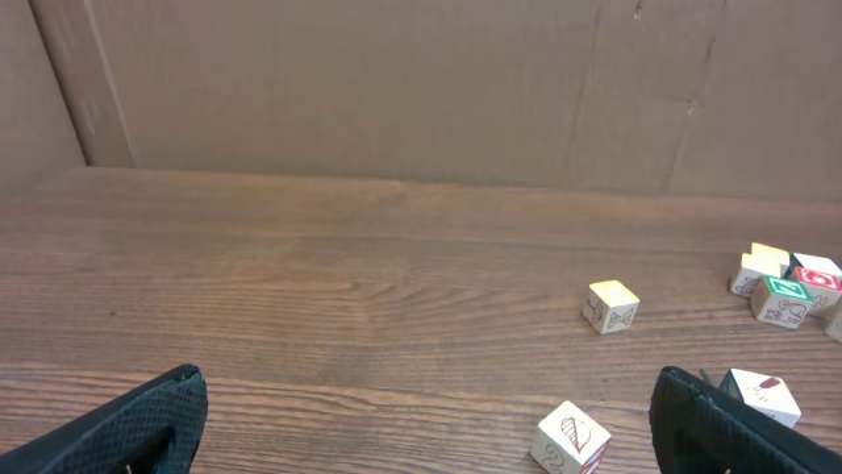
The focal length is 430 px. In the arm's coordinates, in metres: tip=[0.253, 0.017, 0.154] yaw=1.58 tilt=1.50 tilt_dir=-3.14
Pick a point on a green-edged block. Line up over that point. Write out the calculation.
Green-edged block: at (791, 289)
Where the gripper would land: below the image
Error right in the image: about 0.321 m
Error up in the image: about 0.226 m
Image right, in the arm's axes = (cos(yaw), sin(yaw)) = (cos(1.58), sin(1.58)) = (-0.009, 1.000)
Image up, in the arm's axes = (-sin(yaw), cos(yaw)) = (-1.000, -0.009)
Move = error right * image right + error up * image up = 0.321 * (-0.009, 1.000) + 0.226 * (-1.000, -0.009) = (-0.229, 0.319) m
Target = tip + move = (0.253, 0.017) + (-0.229, 0.319) = (0.024, 0.336) m
Distance to move = sqrt((-0.229)^2 + 0.319^2) = 0.393 m
Lined up before the move (within 0.02 m)? 0.393 >= 0.02, so no
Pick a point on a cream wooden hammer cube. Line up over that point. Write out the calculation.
Cream wooden hammer cube: at (609, 308)
Where the gripper would land: below the image
Error right in the image: about 0.156 m
Error up in the image: about 0.201 m
Image right, in the arm's axes = (cos(yaw), sin(yaw)) = (cos(1.58), sin(1.58)) = (-0.009, 1.000)
Image up, in the arm's axes = (-sin(yaw), cos(yaw)) = (-1.000, -0.009)
Move = error right * image right + error up * image up = 0.156 * (-0.009, 1.000) + 0.201 * (-1.000, -0.009) = (-0.202, 0.154) m
Target = tip + move = (0.253, 0.017) + (-0.202, 0.154) = (0.051, 0.171) m
Distance to move = sqrt((-0.202)^2 + 0.154^2) = 0.254 m
Lined up before the move (within 0.02 m)? 0.254 >= 0.02, so no
